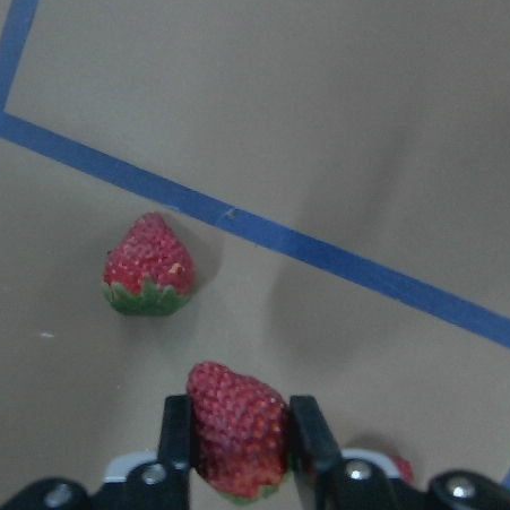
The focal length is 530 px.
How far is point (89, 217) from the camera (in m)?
0.20
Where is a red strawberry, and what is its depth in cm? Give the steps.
Position in the image: (233, 424)
Endpoints: (195, 431), (286, 431)
Apparent size = 286 − 195 = 91 px
Physical size ≈ 2.4 cm
Depth = focal length × physical size ÷ apparent size = 530 × 2.4 ÷ 91 = 14.0 cm
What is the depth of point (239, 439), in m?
0.14
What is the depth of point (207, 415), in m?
0.14
